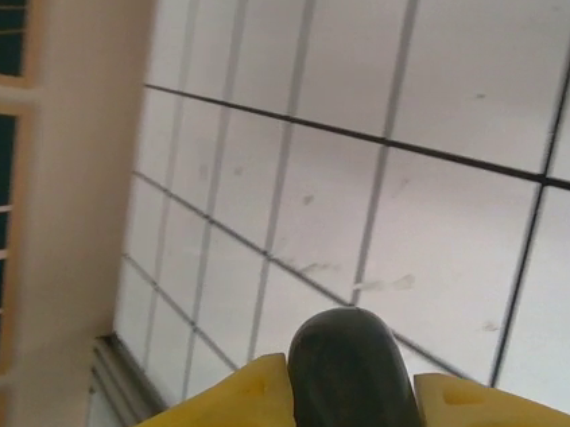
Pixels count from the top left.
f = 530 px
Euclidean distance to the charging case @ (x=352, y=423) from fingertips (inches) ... 0.8
